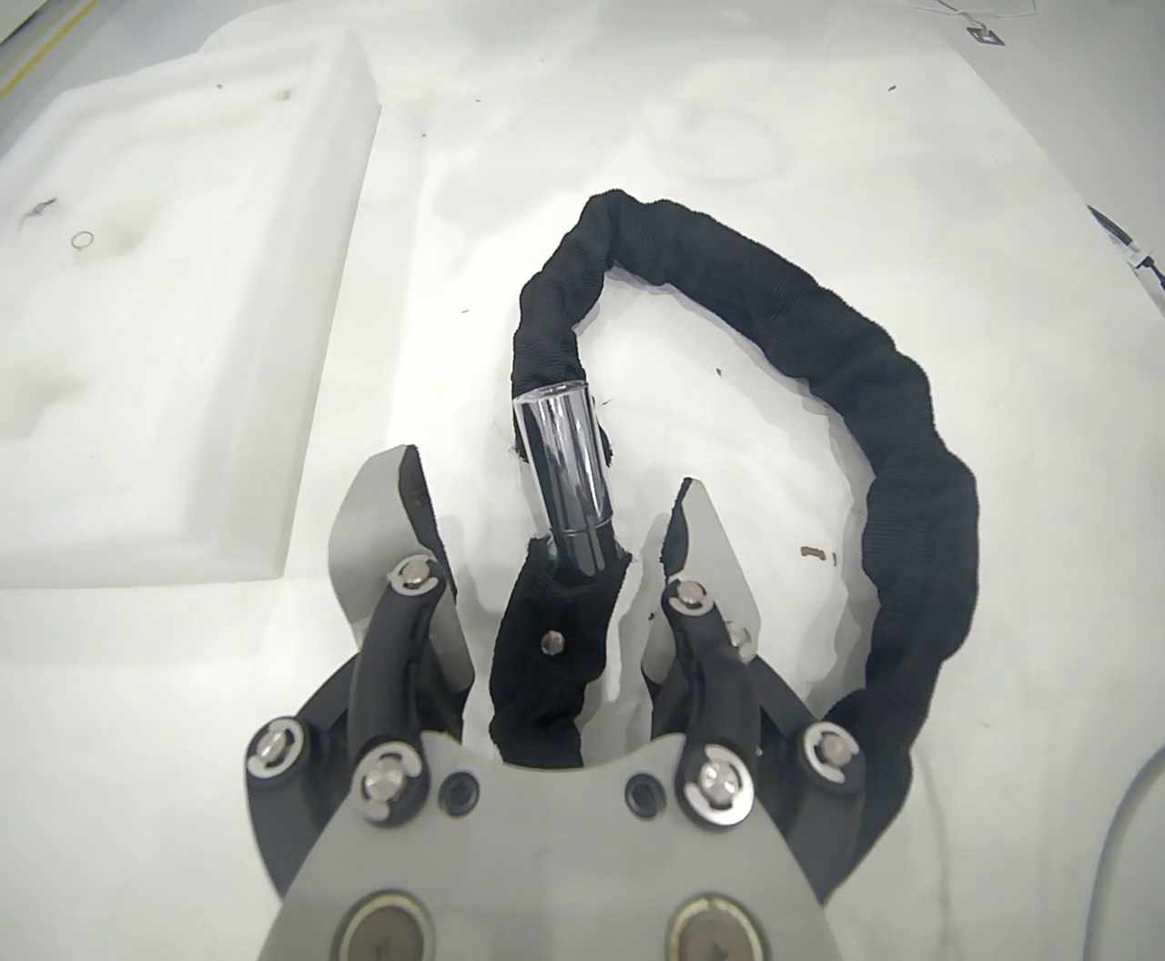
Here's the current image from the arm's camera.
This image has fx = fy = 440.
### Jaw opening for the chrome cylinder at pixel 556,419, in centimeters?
Looks like 1.8 centimeters.

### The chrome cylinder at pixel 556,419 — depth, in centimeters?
The depth is 11.0 centimeters.

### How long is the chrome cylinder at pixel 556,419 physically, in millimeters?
50 millimeters, roughly.

